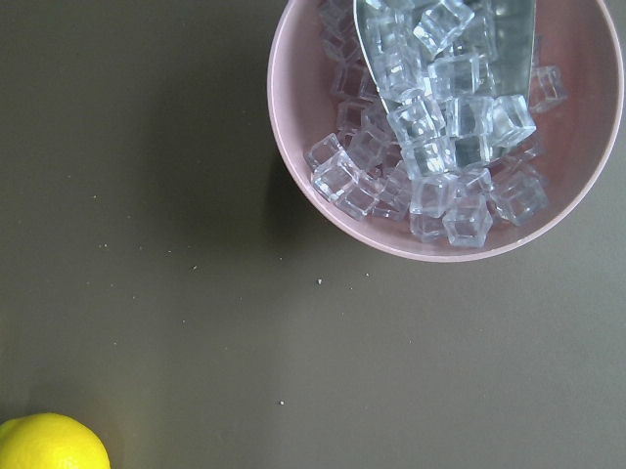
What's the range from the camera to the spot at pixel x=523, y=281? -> 35.1 centimeters
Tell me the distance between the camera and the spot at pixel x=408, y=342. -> 35.4 centimeters
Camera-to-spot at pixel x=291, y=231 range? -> 35.8 centimeters
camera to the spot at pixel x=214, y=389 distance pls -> 35.9 centimeters
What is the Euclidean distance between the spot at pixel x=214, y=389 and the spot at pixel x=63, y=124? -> 24.5 centimeters
